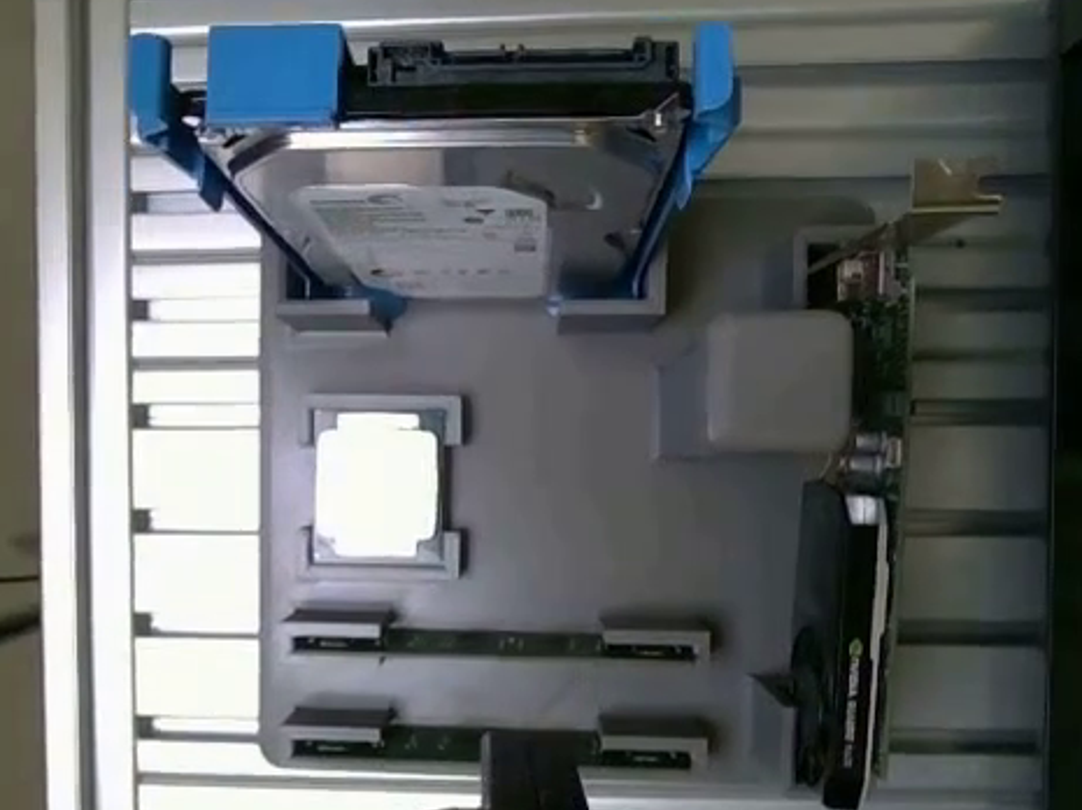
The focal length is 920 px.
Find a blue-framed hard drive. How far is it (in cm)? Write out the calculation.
Position in the image: (426, 205)
Edges: (189, 173), (701, 173)
Size in pixels = 701 - 189 = 512 px
Real size ~ 11.1 cm
Depth = focal length * real size / size in pixels = 920 * 11.1 / 512 = 19.9 cm
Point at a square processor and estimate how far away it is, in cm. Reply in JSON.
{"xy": [378, 487], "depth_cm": 31.8}
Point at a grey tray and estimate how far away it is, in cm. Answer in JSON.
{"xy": [529, 510], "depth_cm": 32.8}
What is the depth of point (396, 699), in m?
0.335
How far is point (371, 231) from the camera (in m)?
0.241
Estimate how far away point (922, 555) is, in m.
0.327
